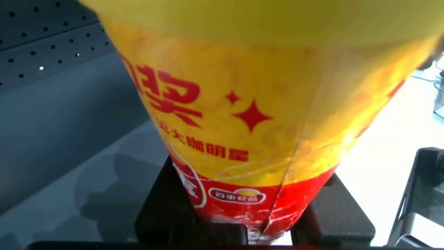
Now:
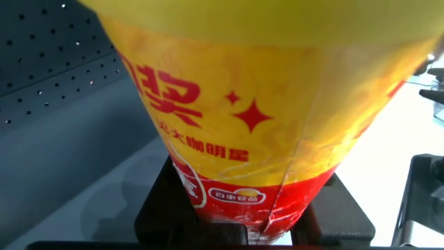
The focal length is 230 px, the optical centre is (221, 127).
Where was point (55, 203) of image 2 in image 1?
[49, 173]
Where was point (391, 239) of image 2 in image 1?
[390, 232]
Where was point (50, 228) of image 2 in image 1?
[44, 198]
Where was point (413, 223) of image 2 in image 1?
[415, 215]
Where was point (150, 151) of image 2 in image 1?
[151, 125]
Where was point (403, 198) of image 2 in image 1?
[405, 191]
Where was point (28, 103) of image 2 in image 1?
[21, 64]
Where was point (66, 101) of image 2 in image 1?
[63, 66]
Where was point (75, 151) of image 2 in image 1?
[72, 120]
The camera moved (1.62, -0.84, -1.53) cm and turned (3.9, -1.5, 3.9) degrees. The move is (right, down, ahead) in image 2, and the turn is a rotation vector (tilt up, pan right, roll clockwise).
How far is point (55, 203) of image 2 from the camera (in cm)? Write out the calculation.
Match in image 1: (49, 173)
Lens distortion: small
Corrected for the turn = (49, 173) rotated by (-3.9, 1.5, -3.9) degrees = (59, 200)
Shift in x = 59 - 55 = 4 px, too small to triangulate
Depth ~ 24.6 cm
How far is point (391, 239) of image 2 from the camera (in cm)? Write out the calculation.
Match in image 1: (390, 232)
Lens distortion: small
Corrected for the turn = (390, 232) rotated by (-3.9, 1.5, -3.9) degrees = (413, 241)
Shift in x = 413 - 391 = 22 px
Pixels from centre = 413 - 221 = 192 px
Depth = (focal length * move right - pixels from centre * move ahead) / shift = (230 * 1.62 - 192 * (-1.53)) / 22 = (372.6 - (-293.76)) / 22 = 666.36 / 22 = 30.3 cm
